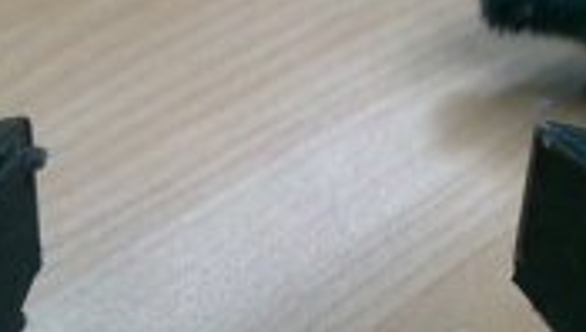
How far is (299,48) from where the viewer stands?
0.637 ft

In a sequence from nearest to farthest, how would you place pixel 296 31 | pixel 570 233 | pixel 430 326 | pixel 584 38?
pixel 570 233 → pixel 430 326 → pixel 584 38 → pixel 296 31

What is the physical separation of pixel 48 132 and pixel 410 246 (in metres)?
0.09

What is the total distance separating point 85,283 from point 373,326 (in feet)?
0.19

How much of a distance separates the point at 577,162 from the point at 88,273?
0.327 ft

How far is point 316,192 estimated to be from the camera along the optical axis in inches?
6.60

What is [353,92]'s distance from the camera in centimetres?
18.7

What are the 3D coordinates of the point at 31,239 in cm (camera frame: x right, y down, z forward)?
(-3.5, 1.0, 9.4)

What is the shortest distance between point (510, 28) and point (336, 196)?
0.06m

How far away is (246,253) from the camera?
156 millimetres

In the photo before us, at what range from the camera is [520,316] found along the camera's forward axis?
0.15 m

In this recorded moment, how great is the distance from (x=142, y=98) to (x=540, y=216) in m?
0.11

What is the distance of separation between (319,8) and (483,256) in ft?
0.27

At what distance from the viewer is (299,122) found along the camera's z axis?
0.18 m

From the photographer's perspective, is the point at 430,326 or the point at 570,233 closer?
the point at 570,233

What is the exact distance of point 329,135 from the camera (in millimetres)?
178

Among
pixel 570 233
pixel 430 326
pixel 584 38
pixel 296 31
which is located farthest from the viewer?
pixel 296 31

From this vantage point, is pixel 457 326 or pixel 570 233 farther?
pixel 457 326

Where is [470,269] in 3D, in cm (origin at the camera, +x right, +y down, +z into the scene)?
(3.7, 2.2, 16.0)

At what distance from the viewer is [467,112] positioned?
7.33 inches

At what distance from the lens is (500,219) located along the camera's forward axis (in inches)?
6.62

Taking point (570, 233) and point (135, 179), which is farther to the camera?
point (135, 179)

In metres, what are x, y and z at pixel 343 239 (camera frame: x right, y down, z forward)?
(0.010, 0.016, 0.161)
